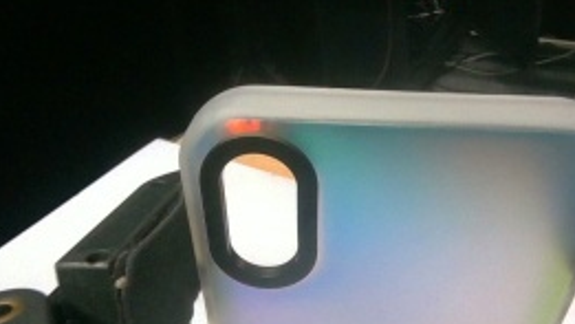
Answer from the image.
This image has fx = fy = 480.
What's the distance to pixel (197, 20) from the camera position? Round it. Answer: roughly 1.5 m
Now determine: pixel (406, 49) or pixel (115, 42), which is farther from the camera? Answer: pixel (406, 49)
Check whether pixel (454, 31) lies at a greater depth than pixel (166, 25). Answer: yes
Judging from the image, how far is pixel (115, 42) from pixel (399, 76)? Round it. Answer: roughly 0.9 m
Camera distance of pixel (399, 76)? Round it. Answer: roughly 1.6 m
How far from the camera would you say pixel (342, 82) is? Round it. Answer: roughly 1.7 m
